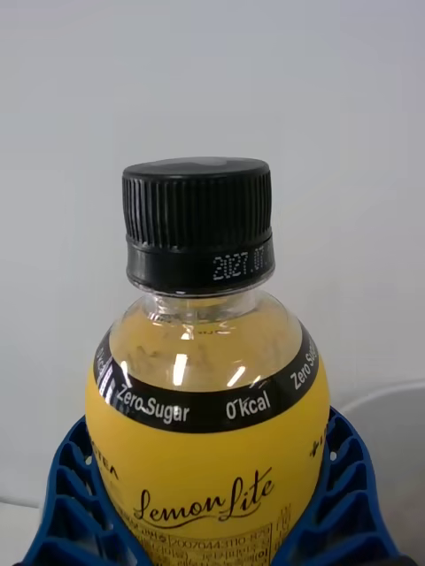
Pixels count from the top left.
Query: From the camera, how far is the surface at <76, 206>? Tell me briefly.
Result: The depth of the surface at <76, 206> is 15.2 inches.
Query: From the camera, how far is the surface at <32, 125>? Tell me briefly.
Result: The depth of the surface at <32, 125> is 13.7 inches.
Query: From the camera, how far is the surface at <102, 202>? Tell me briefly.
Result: The depth of the surface at <102, 202> is 14.6 inches.
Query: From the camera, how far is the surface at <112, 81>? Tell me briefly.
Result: The depth of the surface at <112, 81> is 11.8 inches.
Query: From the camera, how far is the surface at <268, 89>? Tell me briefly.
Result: The depth of the surface at <268, 89> is 10.1 inches.
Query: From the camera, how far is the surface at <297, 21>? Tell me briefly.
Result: The depth of the surface at <297, 21> is 9.4 inches.
